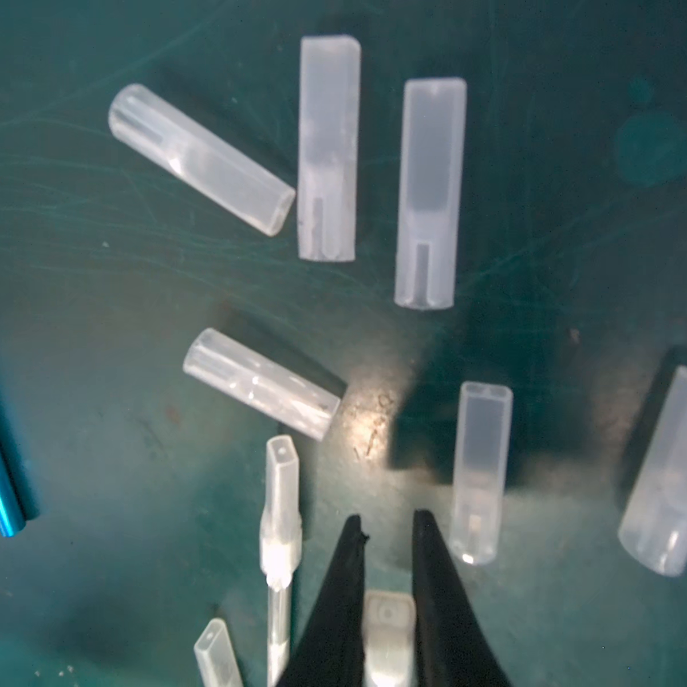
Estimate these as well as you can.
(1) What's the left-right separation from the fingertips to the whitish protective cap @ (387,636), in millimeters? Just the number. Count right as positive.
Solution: 1
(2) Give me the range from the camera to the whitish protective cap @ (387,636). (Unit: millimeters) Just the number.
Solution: 74
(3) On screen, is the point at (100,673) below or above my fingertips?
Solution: below
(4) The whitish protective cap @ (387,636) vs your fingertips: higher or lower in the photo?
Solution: lower
